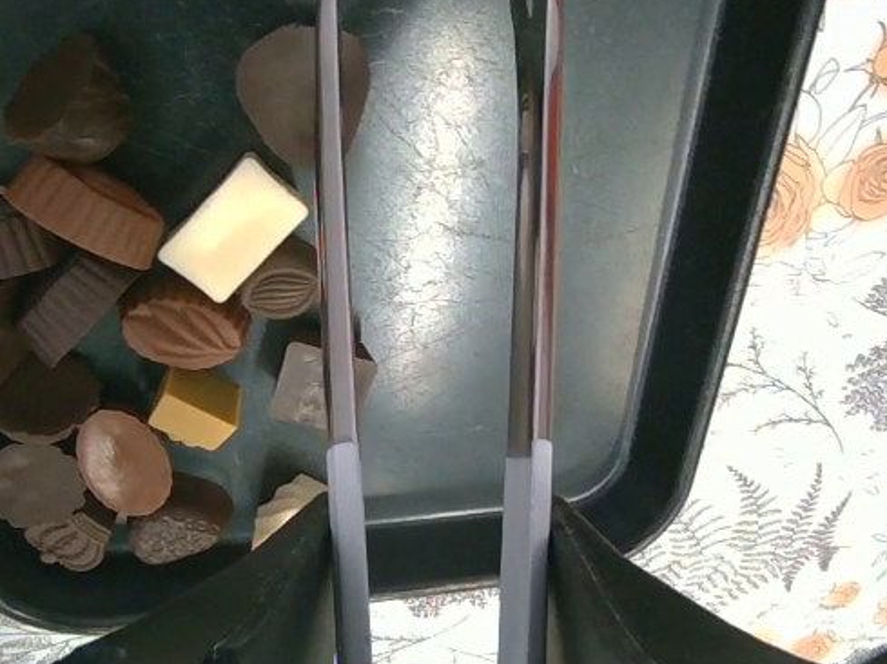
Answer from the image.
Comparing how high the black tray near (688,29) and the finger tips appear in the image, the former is higher.
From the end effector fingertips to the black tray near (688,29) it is 0.153 metres.
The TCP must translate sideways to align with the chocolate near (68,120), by 0.083 metres left.
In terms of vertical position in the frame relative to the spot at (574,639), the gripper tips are further up.
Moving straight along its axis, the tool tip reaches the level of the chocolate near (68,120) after 0.075 metres.
